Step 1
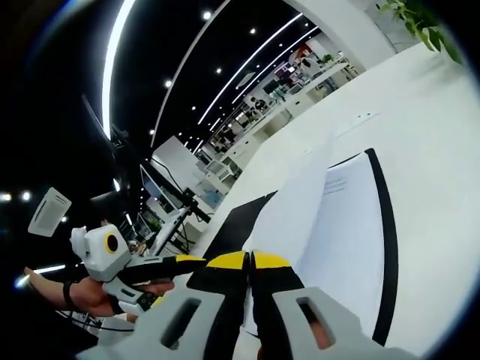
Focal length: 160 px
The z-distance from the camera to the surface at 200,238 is 61.4 centimetres.
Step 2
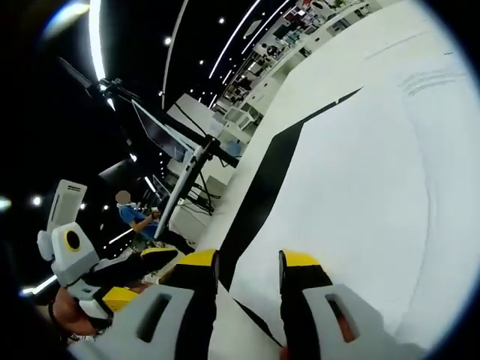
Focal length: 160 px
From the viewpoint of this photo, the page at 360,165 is 11.7 centimetres away.
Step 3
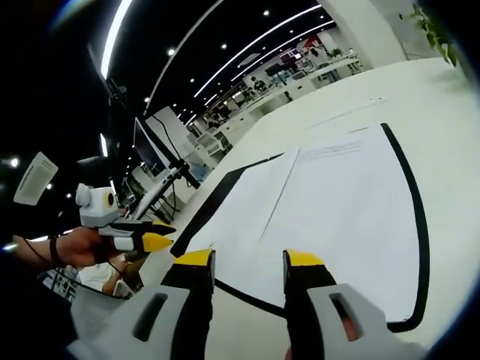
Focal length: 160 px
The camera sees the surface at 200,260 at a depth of 8.4 centimetres.
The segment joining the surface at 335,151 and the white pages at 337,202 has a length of 11.8 centimetres.
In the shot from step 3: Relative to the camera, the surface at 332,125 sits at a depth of 33.4 centimetres.
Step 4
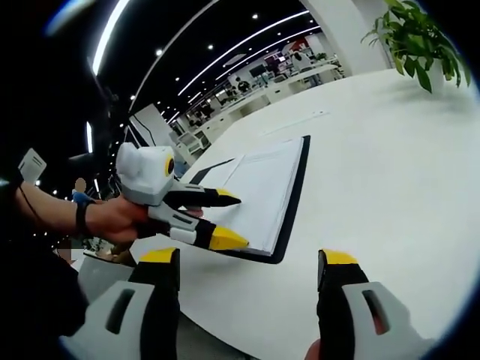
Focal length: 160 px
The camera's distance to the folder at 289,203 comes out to 24.2 centimetres.
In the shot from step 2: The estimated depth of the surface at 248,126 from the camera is 321.0 centimetres.
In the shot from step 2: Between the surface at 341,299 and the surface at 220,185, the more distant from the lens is the surface at 220,185.
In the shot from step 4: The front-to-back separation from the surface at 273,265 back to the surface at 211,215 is 15.0 centimetres.
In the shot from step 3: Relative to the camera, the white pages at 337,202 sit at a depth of 16.5 centimetres.
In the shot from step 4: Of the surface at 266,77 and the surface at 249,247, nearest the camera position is the surface at 249,247.
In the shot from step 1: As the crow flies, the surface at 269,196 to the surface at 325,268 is 28.7 centimetres.
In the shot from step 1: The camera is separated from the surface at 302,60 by 310.2 centimetres.
